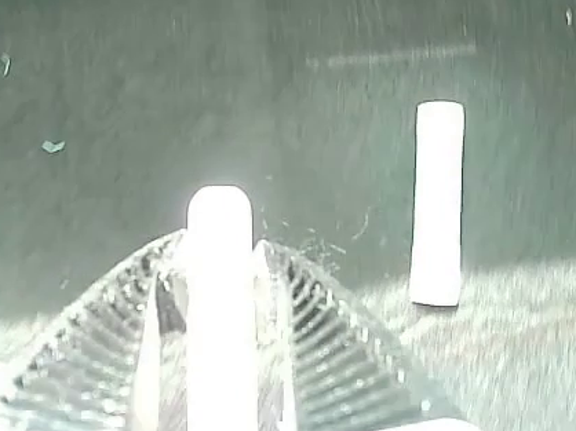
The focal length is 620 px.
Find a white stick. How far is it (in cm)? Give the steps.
Location: (434, 278)
Edge pixels: (435, 304), (438, 100)
Span in pixels = sqrt((438 - 435)^2 + (304 - 100)^2) = 204 px
True span: about 9.3 cm
Depth = focal length * true span / span in pixels = 620 * 9.3 / 204 = 28.3 cm
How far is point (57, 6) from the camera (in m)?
0.298
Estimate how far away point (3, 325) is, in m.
0.283
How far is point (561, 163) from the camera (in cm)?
28.9
